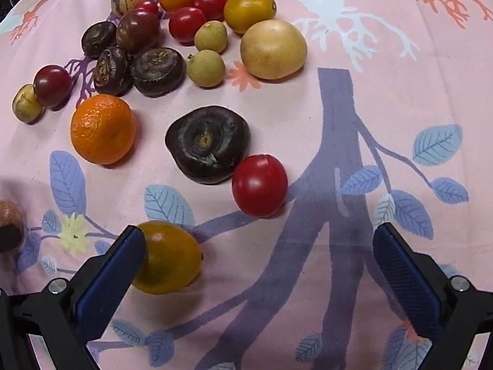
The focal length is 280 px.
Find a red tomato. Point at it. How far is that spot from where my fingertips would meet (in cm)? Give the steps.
Where the fingertips would meet: at (262, 224), depth ≈ 12.9 cm
Red tomato: at (260, 182), depth ≈ 13.6 cm
Ahead = object depth - fingertip depth = 13.6 - 12.9 = 0.7 cm
Right of the fingertips ≈ -0.1 cm
Down from the fingertips ≈ -2.0 cm
Distance = sqrt(ahead^2 + right^2 + down^2) = sqrt(0.7^2 + (-0.1)^2 + (-2.0)^2) = 2.1 cm
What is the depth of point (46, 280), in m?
0.13
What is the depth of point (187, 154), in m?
0.15
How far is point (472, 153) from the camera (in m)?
0.15
